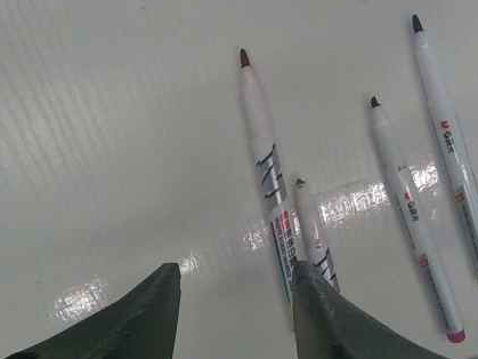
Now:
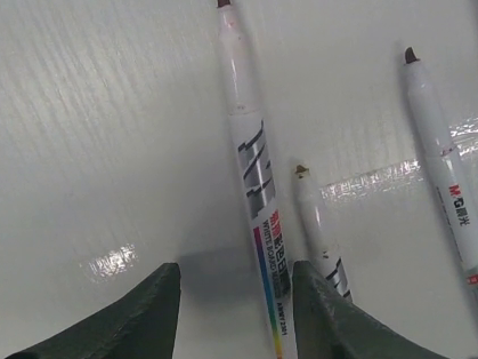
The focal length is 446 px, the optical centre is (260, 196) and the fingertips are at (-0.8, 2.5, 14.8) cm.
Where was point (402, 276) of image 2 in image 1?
[372, 261]
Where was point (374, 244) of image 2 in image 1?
[352, 237]
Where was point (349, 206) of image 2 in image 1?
[334, 208]
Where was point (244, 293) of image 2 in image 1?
[260, 275]
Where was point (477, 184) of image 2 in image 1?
[423, 192]
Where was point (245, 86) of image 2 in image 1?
[262, 120]
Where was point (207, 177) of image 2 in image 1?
[233, 185]
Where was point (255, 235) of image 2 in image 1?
[271, 227]
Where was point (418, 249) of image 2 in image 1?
[383, 241]
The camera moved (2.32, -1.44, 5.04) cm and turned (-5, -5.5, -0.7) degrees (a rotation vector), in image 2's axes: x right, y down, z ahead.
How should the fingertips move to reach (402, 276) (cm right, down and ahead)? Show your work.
Same point in image 1: (372, 261)
Lens distortion: small
With the camera's turn undone = (372, 261) rotated by (5, 5.5, 0.7) degrees = (417, 225)
Parallax in y = 225 - 276 = -51 px
Pixels from centre = 225 - 196 = 29 px
Depth = (focal length * move down - pixels from centre * move ahead) / parallax = (446 * (-1.44) - 29 * 5.04) / (-51) = (-642.24 - 146.16) / (-51) = -788.4 / (-51) = 15.5 cm
Right of the camera = (x - centre x) * depth / focal length = (402 - 260) * 15.5 / 446 = 4.9 cm
Down from the camera = (y - centre y) * depth / focal length = (276 - 196) * 15.5 / 446 = 2.8 cm
From the fingertips = (right, down, depth) - fingertips = (4.9, 2.8, 15.5) - (-0.8, 2.5, 14.8) = (5.7, 0.3, 0.7) cm
Between the fingers? no
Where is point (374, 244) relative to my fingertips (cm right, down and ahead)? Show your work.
Same point in image 1: (352, 237)
Lens distortion: small
With the camera's turn undone = (352, 237) rotated by (5, 5.5, 0.7) degrees = (397, 200)
Parallax in y = 200 - 244 = -44 px
Pixels from centre = 200 - 196 = 4 px
Depth = (focal length * move down - pixels from centre * move ahead) / parallax = (446 * (-1.44) - 4 * 5.04) / (-44) = (-642.24 - 20.16) / (-44) = -662.4 / (-44) = 15.1 cm
Right of the camera = (x - centre x) * depth / focal length = (374 - 260) * 15.1 / 446 = 3.9 cm
Down from the camera = (y - centre y) * depth / focal length = (244 - 196) * 15.1 / 446 = 1.6 cm
From the fingertips = (right, down, depth) - fingertips = (3.9, 1.6, 15.1) - (-0.8, 2.5, 14.8) = (4.7, -0.9, 0.3) cm
Between the fingers? maybe
